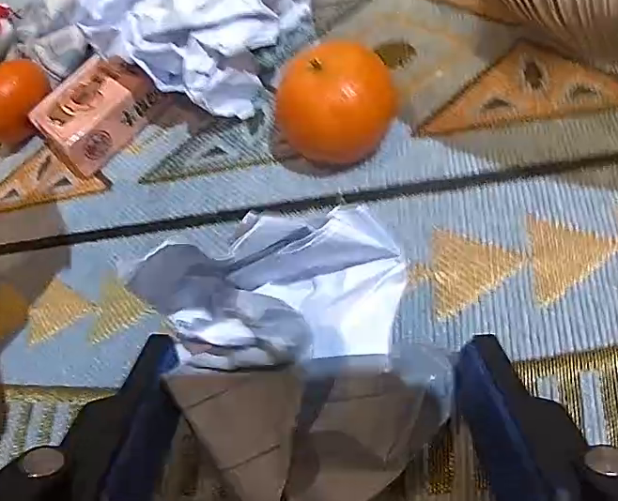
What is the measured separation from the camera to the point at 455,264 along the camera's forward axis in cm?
15.4

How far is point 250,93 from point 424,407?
136 mm

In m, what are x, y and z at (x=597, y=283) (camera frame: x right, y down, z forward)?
(0.075, 0.010, 0.138)

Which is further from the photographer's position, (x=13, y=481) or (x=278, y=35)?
(x=278, y=35)

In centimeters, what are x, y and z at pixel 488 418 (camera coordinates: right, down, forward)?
(3.3, 3.1, 9.9)

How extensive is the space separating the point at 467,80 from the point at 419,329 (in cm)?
9.4

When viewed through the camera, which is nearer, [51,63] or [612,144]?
[612,144]

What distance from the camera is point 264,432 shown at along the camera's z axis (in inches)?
4.55

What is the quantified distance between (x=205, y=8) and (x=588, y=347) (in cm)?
16.8

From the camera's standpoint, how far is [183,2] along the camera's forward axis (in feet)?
0.63

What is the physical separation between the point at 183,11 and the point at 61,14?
0.357ft

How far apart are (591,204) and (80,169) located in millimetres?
183

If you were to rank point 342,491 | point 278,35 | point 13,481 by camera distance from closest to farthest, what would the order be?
point 13,481 → point 342,491 → point 278,35

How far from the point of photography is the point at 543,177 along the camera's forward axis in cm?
15.9

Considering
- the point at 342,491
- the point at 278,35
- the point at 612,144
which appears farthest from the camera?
the point at 278,35

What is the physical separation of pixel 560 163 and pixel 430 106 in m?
0.05

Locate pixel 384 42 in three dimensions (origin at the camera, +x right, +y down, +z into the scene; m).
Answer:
(0.029, -0.080, 0.212)

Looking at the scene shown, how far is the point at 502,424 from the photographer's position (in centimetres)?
9.2

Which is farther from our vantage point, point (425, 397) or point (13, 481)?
point (425, 397)

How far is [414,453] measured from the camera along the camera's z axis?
120 millimetres

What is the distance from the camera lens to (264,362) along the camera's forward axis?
12.5 cm

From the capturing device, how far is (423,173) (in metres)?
0.17

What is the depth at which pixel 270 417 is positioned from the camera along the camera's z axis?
117 mm
